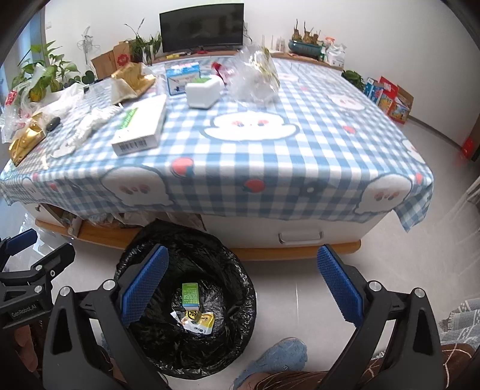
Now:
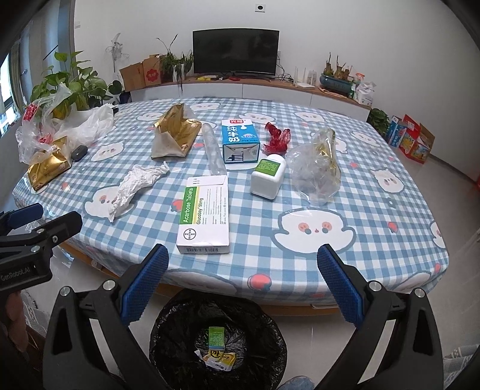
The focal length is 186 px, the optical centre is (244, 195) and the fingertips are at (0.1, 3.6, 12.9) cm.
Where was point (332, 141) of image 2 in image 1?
[263, 54]
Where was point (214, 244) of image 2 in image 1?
[142, 136]
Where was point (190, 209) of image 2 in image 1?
[129, 120]
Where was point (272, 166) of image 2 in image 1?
[204, 79]
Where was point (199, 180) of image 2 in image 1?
[142, 102]
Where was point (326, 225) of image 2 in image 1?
[262, 121]
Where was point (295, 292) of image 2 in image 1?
[223, 176]
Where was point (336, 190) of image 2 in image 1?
[273, 94]
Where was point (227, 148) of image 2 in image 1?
[171, 81]
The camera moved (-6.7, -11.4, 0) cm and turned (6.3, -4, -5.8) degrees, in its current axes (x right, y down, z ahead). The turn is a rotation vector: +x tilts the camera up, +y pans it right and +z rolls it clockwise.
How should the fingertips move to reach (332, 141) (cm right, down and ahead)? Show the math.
In image 1: (263, 54)
Lens distortion: too large to triangulate
Depth ≈ 25.8 cm
Right of the camera ≈ 13.7 cm
Down from the camera ≈ -8.5 cm
Offset = (right, down, depth) - fingertips = (13.7, -8.5, 25.8) - (0.1, 3.6, 12.9) = (13.6, -12.1, 12.9) cm
Is that point where the fingertips would close? no
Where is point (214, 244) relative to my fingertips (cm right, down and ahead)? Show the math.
In image 1: (142, 136)
Lens distortion: too large to triangulate
Depth ≈ 19.8 cm
Right of the camera ≈ -3.3 cm
Down from the camera ≈ 5.5 cm
Offset = (right, down, depth) - fingertips = (-3.3, 5.5, 19.8) - (0.1, 3.6, 12.9) = (-3.4, 1.9, 6.9) cm
Is that point where the fingertips would close? no
